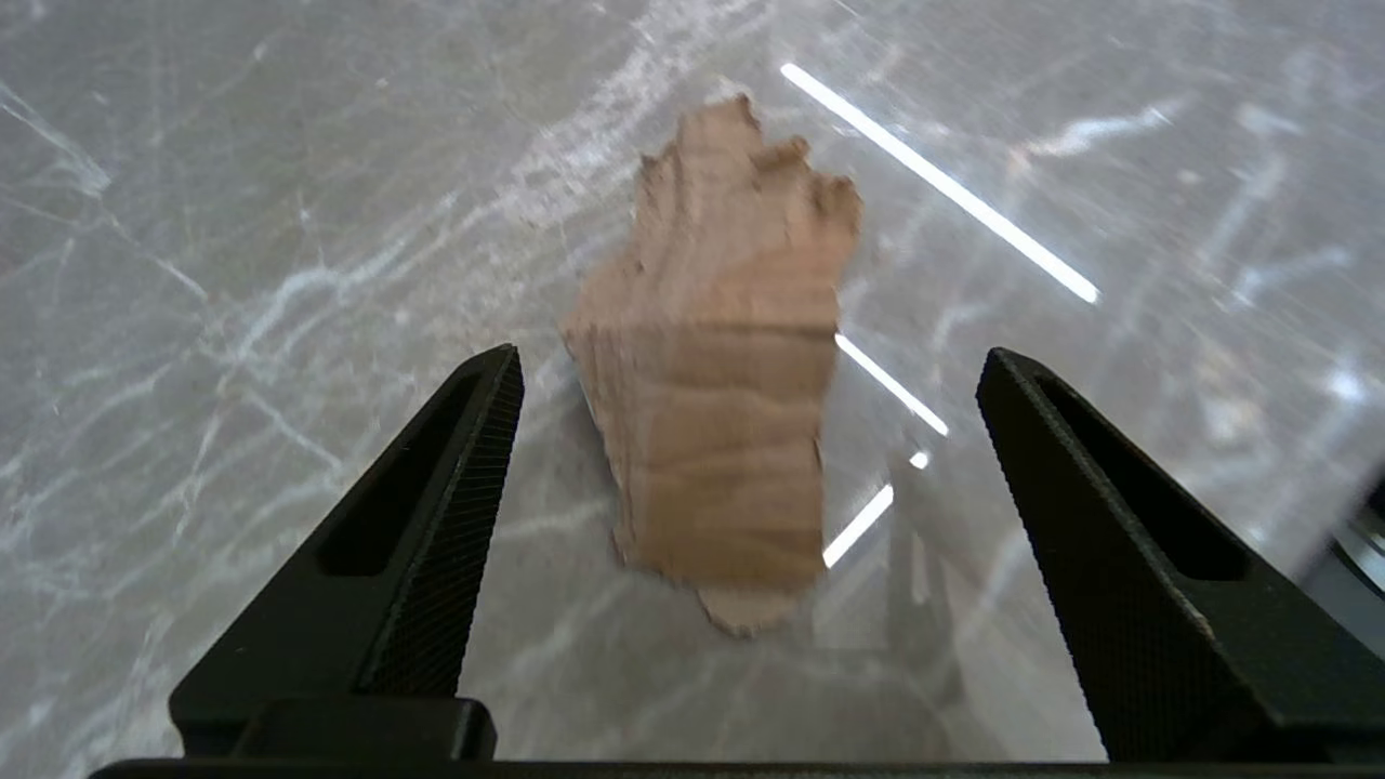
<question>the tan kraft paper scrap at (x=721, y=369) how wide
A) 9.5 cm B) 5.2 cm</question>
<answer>B) 5.2 cm</answer>
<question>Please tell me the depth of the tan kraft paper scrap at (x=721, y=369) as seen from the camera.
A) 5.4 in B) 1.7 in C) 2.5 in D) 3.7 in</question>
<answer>A) 5.4 in</answer>
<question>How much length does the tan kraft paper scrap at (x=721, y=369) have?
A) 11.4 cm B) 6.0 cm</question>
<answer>A) 11.4 cm</answer>
